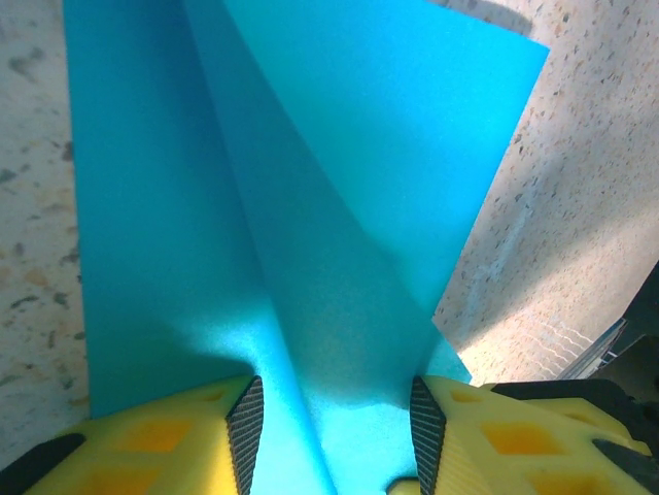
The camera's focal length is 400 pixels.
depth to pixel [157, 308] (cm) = 7
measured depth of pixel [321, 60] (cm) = 6
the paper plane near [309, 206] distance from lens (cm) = 8
